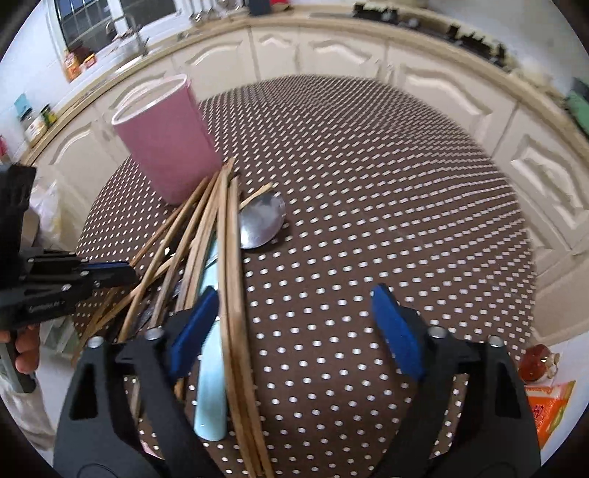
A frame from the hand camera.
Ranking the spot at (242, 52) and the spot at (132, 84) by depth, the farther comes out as the spot at (242, 52).
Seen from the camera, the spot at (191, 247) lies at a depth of 0.168 meters.
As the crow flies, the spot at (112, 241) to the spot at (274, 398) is 0.223 meters.
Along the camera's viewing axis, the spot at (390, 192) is 0.192 meters out.
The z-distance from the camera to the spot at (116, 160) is 0.840 meters.
